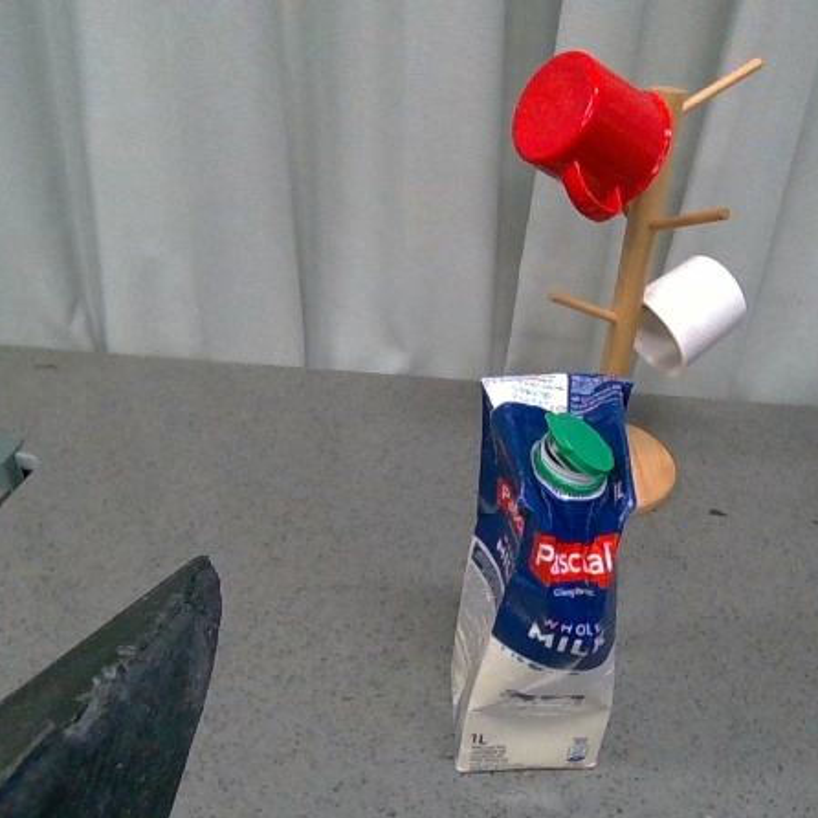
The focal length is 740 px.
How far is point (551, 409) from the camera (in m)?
0.303
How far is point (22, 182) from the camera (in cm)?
65.0
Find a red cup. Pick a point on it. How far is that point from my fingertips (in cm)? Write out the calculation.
Where the fingertips would meet: at (526, 585), depth: about 10.2 cm
Red cup: at (593, 129), depth: about 40.5 cm
Ahead = object depth - fingertip depth = 40.5 - 10.2 = 30.3 cm
Right of the fingertips: about 6.8 cm
Down from the fingertips: about -19.8 cm
Distance = sqrt(ahead^2 + right^2 + down^2) = sqrt(30.3^2 + 6.8^2 + (-19.8)^2) = 36.8 cm
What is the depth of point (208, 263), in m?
0.680
